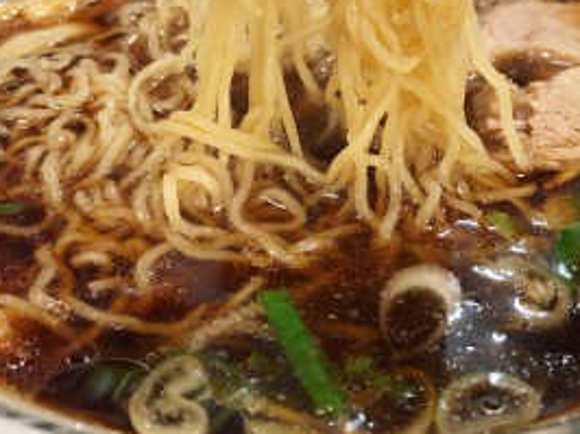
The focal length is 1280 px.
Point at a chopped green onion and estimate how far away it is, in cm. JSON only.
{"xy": [304, 352], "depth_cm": 20.4}
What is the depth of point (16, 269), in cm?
22.1
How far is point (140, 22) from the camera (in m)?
0.29
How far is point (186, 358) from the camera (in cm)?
20.3
